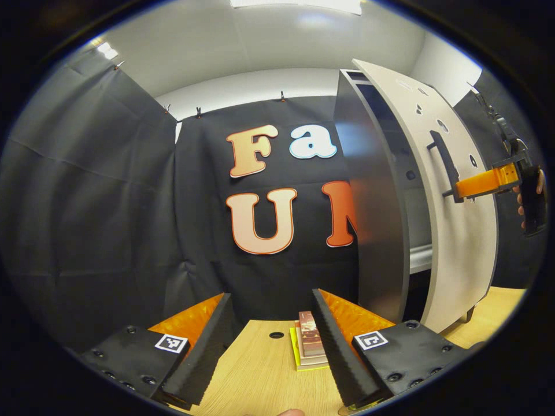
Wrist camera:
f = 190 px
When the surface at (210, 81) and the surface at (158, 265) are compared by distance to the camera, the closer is the surface at (158, 265).
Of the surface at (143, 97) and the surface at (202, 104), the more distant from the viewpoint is the surface at (202, 104).
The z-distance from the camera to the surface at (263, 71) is 144.9 cm.
